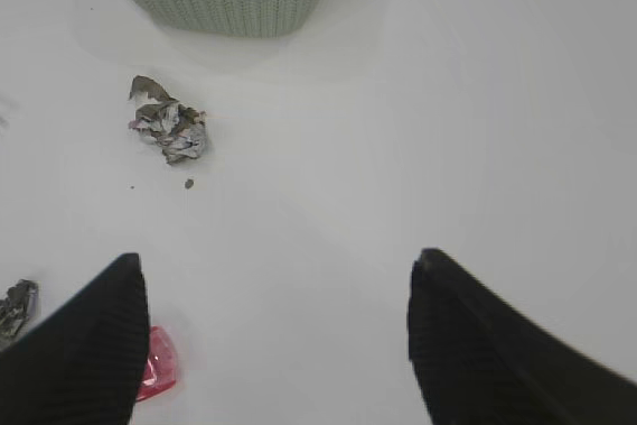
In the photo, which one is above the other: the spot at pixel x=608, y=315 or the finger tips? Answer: the finger tips
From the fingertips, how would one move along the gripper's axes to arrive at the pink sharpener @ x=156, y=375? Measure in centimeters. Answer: left by 6.7, then down by 17.5, then forward by 13.8
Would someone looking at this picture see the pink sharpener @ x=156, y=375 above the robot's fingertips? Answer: no
